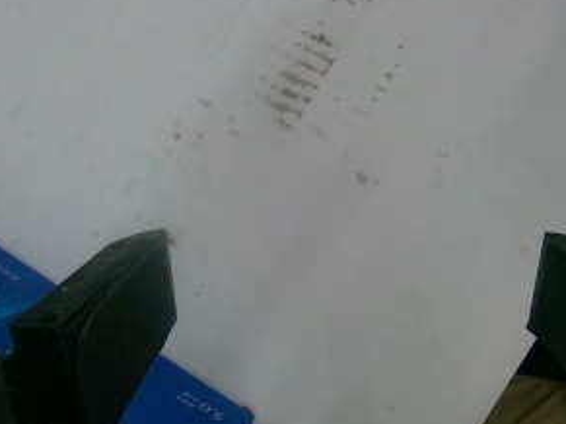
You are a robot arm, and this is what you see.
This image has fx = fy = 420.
From this vantage point, how far off is pixel <78, 74> in cm? No need to be exact. Reply in plain English.
The distance from the camera to pixel <78, 74> is 33 centimeters.
Based on this photo, what's the distance between pixel <364, 144> and pixel <487, 51> in cm? No need to be exact. Reply in plain English.
Measured point to point, pixel <364, 144> and pixel <487, 51> are 11 centimeters apart.
From this vantage point, how far off is pixel <487, 51> in cm? No need to be exact. Reply in plain English.
The distance between the lens and pixel <487, 51> is 29 centimeters.
Estimate how far from the lens pixel <90, 107> is. [cm] No need to be exact. Reply in plain English.
Looking through the camera, pixel <90, 107> is about 32 centimeters away.
the depth at pixel <454, 59> in cm? No need to be exact. Reply in plain English.
From the viewpoint of this photo, pixel <454, 59> is 29 centimeters away.
how far away is pixel <351, 106> from the camera in this shot
[cm] No need to be exact. Reply in plain English.
From the look of it, pixel <351, 106> is 30 centimeters from the camera.
Can you tell how far pixel <321, 61> is from the camera in cm? No need to be exact. Reply in plain English.
Pixel <321, 61> lies at roughly 30 centimeters from the camera.
How much is the distance from pixel <454, 59> to pixel <90, 107> in cm? No need to be exact. Reply in plain English.
Pixel <90, 107> lies at a distance from pixel <454, 59> of about 27 centimeters.
